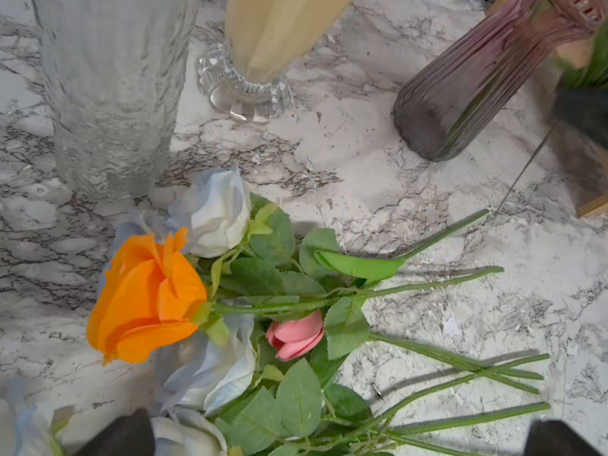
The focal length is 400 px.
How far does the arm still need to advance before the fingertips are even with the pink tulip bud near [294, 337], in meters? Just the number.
0.133
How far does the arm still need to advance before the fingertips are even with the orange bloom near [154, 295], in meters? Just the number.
0.080
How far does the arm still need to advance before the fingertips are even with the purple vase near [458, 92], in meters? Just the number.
0.343
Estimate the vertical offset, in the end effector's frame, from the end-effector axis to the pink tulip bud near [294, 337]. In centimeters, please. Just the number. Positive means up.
-9.8
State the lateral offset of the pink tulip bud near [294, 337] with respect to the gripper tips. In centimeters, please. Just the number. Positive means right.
-2.8
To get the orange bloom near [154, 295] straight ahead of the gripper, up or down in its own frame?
down
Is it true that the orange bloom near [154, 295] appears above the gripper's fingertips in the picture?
yes
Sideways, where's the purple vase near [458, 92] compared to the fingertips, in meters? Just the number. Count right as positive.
0.120
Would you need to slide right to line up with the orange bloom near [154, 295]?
no
